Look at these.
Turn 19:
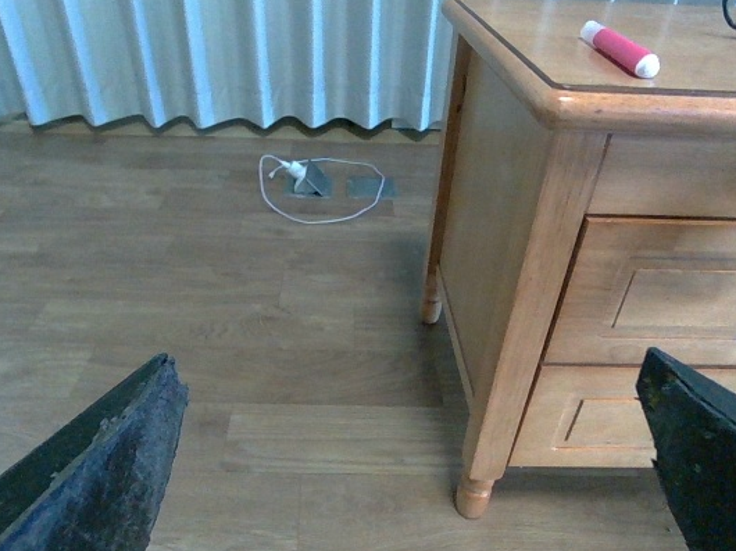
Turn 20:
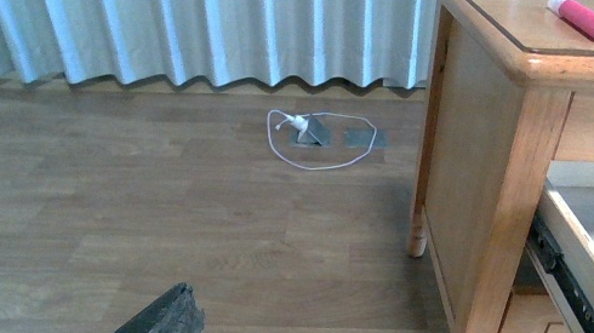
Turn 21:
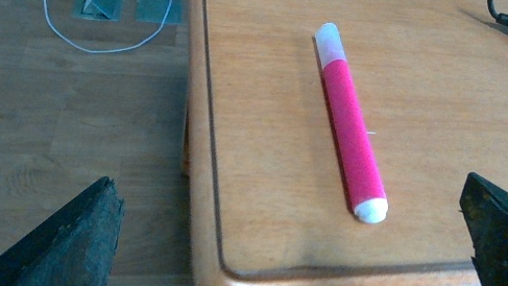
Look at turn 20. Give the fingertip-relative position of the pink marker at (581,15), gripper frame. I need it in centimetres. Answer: 18.5 to the right / 0.6 up / 34.2 forward
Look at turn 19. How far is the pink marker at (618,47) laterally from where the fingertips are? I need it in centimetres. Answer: 18.5 to the right
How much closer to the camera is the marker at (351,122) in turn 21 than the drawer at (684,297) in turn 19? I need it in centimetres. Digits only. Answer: 23.6
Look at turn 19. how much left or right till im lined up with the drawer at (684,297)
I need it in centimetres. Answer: 26.2 to the right
